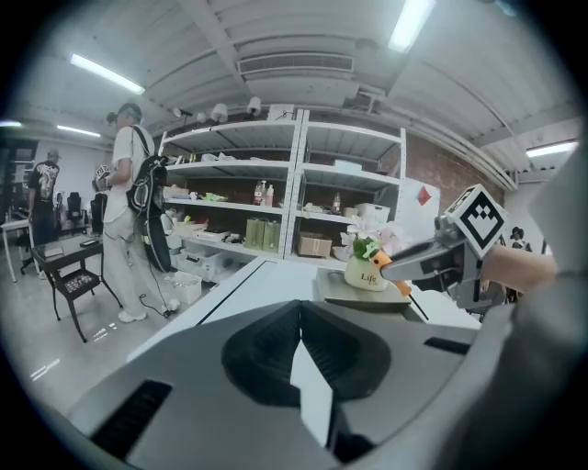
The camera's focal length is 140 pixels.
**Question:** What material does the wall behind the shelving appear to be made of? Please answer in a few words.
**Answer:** Reddish-brown brick

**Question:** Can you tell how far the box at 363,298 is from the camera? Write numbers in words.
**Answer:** one foot

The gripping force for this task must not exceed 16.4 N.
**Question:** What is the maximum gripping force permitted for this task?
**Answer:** The maximum permitted gripping force is 16.4 N.

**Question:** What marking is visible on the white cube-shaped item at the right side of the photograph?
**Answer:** It bears a black-and-white square fiducial marker pattern.

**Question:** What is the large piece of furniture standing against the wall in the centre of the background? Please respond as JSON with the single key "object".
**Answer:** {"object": "shelving unit"}

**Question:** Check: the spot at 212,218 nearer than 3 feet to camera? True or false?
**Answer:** false

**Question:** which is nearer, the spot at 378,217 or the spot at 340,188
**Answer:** the spot at 378,217

